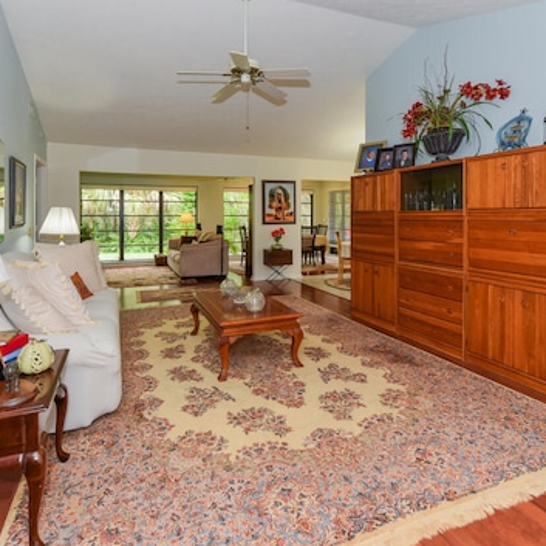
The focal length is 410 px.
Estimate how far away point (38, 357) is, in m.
1.760
